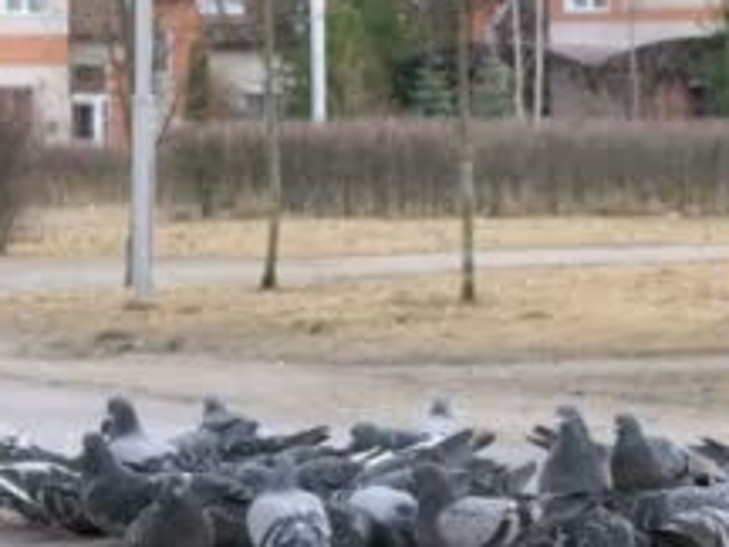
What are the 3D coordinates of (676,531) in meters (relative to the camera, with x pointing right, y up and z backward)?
(0.88, -0.73, -9.59)

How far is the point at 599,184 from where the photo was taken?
180 ft

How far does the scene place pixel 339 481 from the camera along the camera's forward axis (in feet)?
34.4

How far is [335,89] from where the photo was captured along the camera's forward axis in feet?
233

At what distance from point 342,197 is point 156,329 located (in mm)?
29104

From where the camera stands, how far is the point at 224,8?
69.8 m

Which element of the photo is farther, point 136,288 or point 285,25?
point 285,25

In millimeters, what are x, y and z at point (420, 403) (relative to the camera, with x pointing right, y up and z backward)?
(297, -694, -18144)

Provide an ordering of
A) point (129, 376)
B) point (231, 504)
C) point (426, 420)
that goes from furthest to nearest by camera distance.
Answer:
point (129, 376), point (426, 420), point (231, 504)

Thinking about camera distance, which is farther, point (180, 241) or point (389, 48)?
point (389, 48)

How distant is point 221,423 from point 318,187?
42.2 meters

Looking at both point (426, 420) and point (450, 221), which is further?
point (450, 221)

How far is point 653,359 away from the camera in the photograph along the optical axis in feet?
67.6

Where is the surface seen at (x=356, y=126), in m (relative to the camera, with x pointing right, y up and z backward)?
(-0.13, 2.34, -54.22)

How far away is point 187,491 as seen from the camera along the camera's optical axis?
953cm

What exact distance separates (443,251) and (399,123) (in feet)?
52.4

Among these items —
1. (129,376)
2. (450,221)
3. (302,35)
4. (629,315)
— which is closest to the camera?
(129,376)

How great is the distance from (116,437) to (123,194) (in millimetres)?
46411

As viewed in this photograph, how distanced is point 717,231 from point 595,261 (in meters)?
10.8

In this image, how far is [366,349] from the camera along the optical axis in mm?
22326

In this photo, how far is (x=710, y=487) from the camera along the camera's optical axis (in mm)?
10029

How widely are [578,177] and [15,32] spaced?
25.5 m

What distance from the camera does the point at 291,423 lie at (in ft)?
55.0
